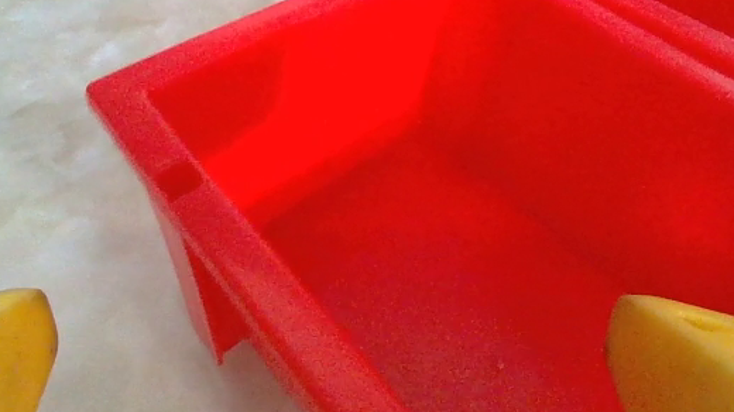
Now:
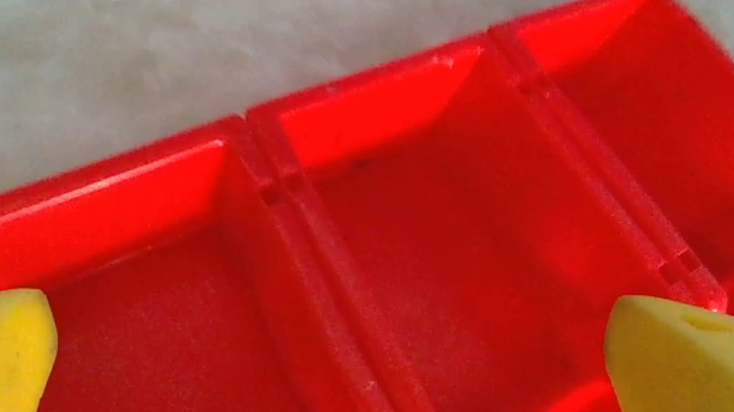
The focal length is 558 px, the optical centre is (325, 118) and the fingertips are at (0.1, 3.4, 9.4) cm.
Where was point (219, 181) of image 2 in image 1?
[448, 14]
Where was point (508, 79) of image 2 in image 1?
out of view
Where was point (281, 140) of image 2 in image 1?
out of view
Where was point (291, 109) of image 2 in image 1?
out of view
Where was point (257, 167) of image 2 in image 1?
out of view
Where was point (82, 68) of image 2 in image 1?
[202, 21]
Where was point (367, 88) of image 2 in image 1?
out of view
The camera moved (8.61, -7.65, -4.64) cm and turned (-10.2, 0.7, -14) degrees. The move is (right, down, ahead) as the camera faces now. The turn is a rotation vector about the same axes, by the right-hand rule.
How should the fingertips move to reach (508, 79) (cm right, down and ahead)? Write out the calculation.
Match in image 1: out of view, so can't triangulate
Estimated depth ~ 24.0 cm
Right of the camera = (x - centre x) * depth / focal length = (508 - 325) * 24.0 / 558 = 7.9 cm
Down from the camera = (y - centre y) * depth / focal length = (79 - 118) * 24.0 / 558 = -1.7 cm
From the fingertips = (right, down, depth) - fingertips = (7.9, -1.7, 24.0) - (0.1, 3.4, 9.4) = (7.8, -5.1, 14.6) cm
If I closed now, would that point be between the fingertips? no
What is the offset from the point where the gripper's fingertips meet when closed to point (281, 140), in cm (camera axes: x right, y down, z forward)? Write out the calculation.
Match in image 1: out of view, so can't triangulate
Estimated depth ~ 20.3 cm
Right of the camera = (x - centre x) * depth / focal length = (281 - 325) * 20.3 / 558 = -1.6 cm
Down from the camera = (y - centre y) * depth / focal length = (140 - 118) * 20.3 / 558 = 0.8 cm
From the fingertips = (right, down, depth) - fingertips = (-1.6, 0.8, 20.3) - (0.1, 3.4, 9.4) = (-1.7, -2.6, 10.9) cm
If I closed now, would that point be between the fingertips? no
